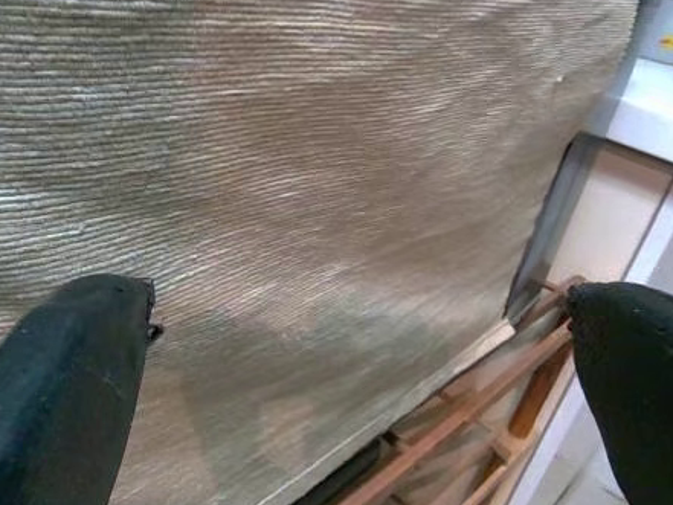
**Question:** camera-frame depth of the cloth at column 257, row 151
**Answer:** 158 mm.

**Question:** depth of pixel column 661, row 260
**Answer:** 538 mm.

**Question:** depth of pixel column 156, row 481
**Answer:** 202 mm.

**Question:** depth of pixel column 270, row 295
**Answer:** 190 mm.

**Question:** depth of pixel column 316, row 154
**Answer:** 177 mm.

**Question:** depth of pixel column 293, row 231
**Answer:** 186 mm.

